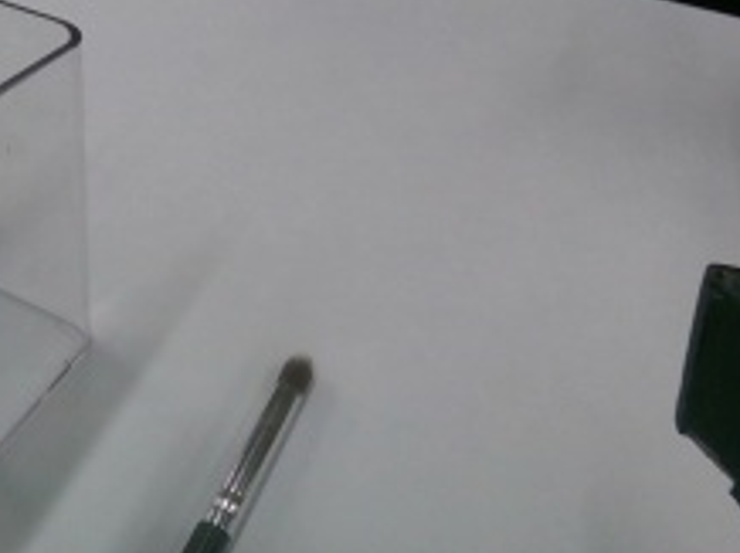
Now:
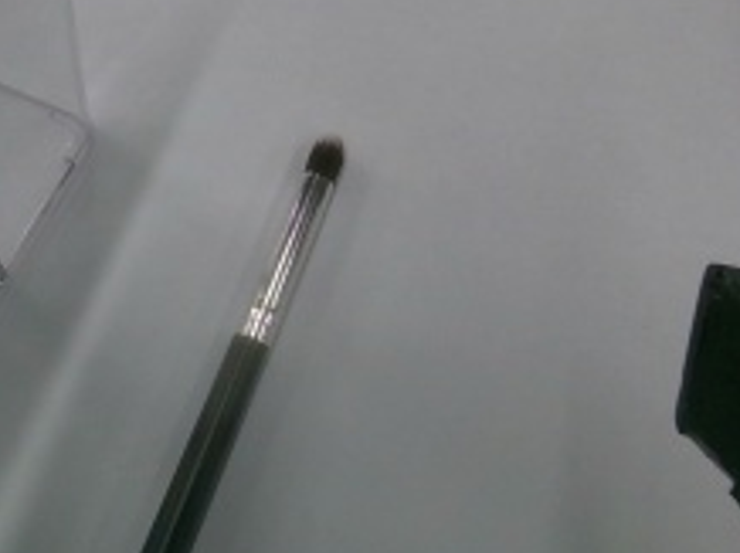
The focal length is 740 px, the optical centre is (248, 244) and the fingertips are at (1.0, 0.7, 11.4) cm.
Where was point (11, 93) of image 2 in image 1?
[27, 306]
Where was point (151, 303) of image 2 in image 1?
[122, 490]
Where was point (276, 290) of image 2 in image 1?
[242, 483]
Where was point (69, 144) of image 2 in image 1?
[69, 349]
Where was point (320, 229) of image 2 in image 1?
[289, 432]
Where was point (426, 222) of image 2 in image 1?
[388, 434]
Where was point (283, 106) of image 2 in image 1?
[260, 331]
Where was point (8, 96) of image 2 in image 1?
[24, 308]
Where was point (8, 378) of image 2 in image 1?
out of view
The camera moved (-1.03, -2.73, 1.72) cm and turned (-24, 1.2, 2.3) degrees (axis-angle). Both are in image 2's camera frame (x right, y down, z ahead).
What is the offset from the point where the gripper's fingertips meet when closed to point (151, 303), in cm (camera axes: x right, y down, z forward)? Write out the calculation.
Same point in image 1: (122, 490)
Lens distortion: small
Without the rotation = (122, 490) rotated by (24, -1.2, -2.3) degrees = (116, 177)
Shift in y = 177 − 303 = -126 px
Pixels from centre = 177 − 244 = -67 px
Depth = (focal length × move down − pixels from centre × move ahead) ÷ shift = (740 × (-2.73) − (-67) × 1.72) ÷ (-126) = (-2020.2 − (-115.24)) ÷ (-126) = -1904.96 ÷ (-126) = 15.1 cm
Right of the camera = (x − centre x) × depth ÷ focal length = (151 − 248) × 15.1 ÷ 740 = -2.0 cm
Down from the camera = (y − centre y) × depth ÷ focal length = (303 − 244) × 15.1 ÷ 740 = 1.2 cm
From the fingertips = (right, down, depth) − fingertips = (-2.0, 1.2, 15.1) − (1.0, 0.7, 11.4) = (-3.0, 0.5, 3.7) cm
Between the fingers? no
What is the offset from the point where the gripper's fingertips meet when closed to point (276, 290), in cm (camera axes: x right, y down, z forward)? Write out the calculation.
Same point in image 1: (242, 483)
Lens distortion: small
Without the rotation = (242, 483) rotated by (24, -1.2, -2.3) degrees = (230, 165)
Shift in y = 165 − 290 = -125 px
Pixels from centre = 165 − 244 = -79 px
Depth = (focal length × move down − pixels from centre × move ahead) ÷ shift = (740 × (-2.73) − (-79) × 1.72) ÷ (-125) = (-2020.2 − (-135.88)) ÷ (-125) = -1884.32 ÷ (-125) = 15.1 cm
Right of the camera = (x − centre x) × depth ÷ focal length = (276 − 248) × 15.1 ÷ 740 = 0.6 cm
Down from the camera = (y − centre y) × depth ÷ focal length = (290 − 244) × 15.1 ÷ 740 = 0.9 cm
From the fingertips = (right, down, depth) − fingertips = (0.6, 0.9, 15.1) − (1.0, 0.7, 11.4) = (-0.4, 0.2, 3.7) cm
Between the fingers? no
